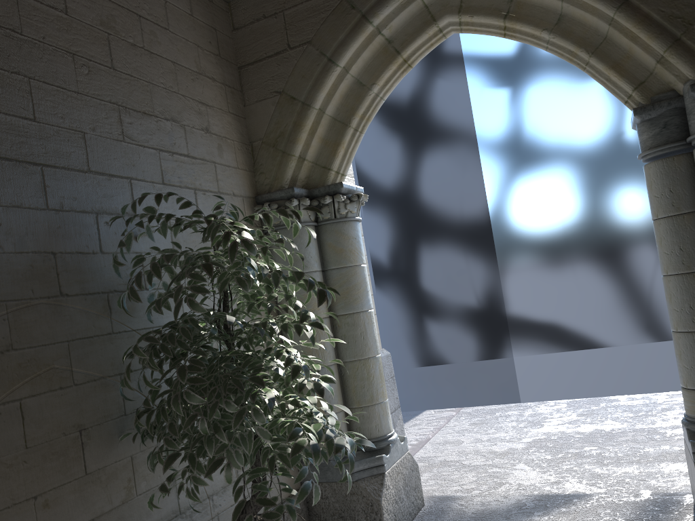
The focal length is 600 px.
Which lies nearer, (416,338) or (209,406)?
(209,406)

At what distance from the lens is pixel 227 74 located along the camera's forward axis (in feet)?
9.44

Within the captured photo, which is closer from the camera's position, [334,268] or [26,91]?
[26,91]

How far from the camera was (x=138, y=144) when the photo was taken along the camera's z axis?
224cm

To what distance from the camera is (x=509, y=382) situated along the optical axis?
8.53 m

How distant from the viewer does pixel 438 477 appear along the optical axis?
3.69m

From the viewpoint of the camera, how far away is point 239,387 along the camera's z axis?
1.57 meters

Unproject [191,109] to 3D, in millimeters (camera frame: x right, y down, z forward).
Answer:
(-667, -766, 2573)

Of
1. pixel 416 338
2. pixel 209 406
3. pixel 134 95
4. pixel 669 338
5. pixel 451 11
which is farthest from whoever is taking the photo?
pixel 416 338

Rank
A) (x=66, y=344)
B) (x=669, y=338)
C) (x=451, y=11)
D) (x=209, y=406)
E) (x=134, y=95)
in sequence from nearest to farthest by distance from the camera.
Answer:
(x=209, y=406)
(x=66, y=344)
(x=134, y=95)
(x=451, y=11)
(x=669, y=338)

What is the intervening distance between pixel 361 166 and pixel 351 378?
7.45ft

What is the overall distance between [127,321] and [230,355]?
0.53m

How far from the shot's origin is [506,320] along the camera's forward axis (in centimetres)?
434

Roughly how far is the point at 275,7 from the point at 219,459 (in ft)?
7.25

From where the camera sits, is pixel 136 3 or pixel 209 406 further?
pixel 136 3

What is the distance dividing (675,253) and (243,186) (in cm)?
188

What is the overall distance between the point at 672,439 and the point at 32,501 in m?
3.52

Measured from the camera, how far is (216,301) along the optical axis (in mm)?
2520

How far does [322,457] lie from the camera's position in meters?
1.91

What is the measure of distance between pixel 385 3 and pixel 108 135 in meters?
1.35

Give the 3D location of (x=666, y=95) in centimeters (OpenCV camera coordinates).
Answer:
(125, -75, 235)

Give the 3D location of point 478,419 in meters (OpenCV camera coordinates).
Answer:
(1.10, 1.10, 5.04)

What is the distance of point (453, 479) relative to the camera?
3.61 m
